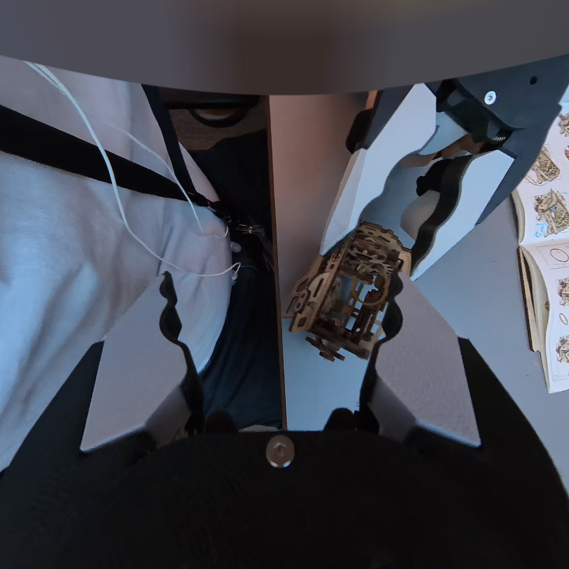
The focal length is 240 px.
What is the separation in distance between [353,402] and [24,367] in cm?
21.6

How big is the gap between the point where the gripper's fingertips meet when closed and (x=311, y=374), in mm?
110

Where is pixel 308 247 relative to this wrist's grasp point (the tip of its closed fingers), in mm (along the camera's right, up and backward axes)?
(23, 20, -64)

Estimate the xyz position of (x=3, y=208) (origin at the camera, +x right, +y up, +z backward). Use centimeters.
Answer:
(-11.2, 3.0, -9.5)

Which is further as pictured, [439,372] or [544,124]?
[544,124]

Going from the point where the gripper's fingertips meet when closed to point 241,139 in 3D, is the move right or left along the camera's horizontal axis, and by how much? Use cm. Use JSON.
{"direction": "left", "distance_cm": 6.5}

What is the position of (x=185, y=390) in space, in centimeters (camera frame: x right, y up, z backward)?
(-2.8, -3.0, -6.8)

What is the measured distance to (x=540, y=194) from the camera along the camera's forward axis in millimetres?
244

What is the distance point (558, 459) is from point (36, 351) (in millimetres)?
423

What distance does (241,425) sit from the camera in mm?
330

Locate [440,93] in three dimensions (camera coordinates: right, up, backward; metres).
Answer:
(0.086, 0.105, -0.132)

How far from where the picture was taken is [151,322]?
9.0 cm

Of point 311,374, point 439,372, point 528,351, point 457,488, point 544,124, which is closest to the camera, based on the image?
point 457,488

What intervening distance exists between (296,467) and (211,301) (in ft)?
0.667

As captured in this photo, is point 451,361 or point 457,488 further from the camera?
point 451,361

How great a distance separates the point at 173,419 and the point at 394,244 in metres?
0.150

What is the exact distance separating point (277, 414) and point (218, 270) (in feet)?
0.743

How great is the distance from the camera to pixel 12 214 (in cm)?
9.7

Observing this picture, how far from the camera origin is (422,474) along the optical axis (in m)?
0.047

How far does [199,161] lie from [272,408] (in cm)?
36.7

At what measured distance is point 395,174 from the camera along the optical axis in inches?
9.22

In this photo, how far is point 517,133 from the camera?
135 millimetres

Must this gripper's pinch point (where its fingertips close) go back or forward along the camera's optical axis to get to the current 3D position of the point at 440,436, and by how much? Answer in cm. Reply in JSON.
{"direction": "back", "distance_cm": 9.7}

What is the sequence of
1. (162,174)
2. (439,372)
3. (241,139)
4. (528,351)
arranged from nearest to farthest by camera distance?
(439,372), (162,174), (528,351), (241,139)

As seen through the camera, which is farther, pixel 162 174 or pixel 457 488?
pixel 162 174

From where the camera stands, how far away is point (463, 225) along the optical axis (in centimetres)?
15.0

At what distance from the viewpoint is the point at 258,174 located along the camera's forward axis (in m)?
0.346
